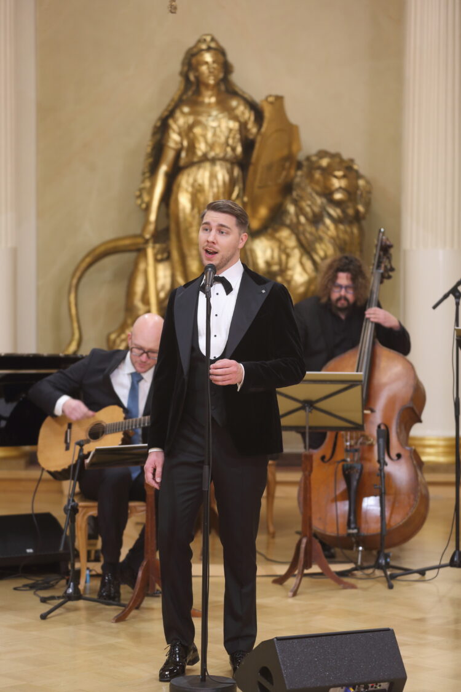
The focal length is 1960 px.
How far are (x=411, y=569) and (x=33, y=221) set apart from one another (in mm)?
8818

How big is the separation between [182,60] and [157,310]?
7.68 ft

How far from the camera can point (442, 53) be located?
17.4m

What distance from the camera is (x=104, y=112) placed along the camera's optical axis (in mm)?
18797

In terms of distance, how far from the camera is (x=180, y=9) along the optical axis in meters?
18.6

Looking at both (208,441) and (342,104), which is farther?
(342,104)

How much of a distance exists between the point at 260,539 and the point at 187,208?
209 inches

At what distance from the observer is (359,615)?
8.90 m

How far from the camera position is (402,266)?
61.2 feet

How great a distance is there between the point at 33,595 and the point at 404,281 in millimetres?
8566

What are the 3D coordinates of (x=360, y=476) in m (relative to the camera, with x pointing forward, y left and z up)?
(10.49, -0.70, -0.70)

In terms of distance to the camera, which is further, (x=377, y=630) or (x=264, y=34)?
(x=264, y=34)

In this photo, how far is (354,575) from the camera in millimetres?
10609

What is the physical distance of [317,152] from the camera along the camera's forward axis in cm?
1798

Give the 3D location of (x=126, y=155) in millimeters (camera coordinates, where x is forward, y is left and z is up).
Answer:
(18828, 997, 1829)

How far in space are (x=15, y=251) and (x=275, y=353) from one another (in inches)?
427

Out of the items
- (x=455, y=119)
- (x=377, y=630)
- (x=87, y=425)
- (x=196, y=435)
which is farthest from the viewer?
(x=455, y=119)

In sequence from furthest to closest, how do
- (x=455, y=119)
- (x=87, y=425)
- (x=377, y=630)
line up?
(x=455, y=119)
(x=87, y=425)
(x=377, y=630)

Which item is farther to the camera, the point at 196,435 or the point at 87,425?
the point at 87,425

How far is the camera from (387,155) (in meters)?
18.9

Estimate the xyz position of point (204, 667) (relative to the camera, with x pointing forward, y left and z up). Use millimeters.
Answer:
(6379, 83, -1049)

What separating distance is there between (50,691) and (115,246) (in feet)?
37.5

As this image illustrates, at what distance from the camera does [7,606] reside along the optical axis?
9320mm
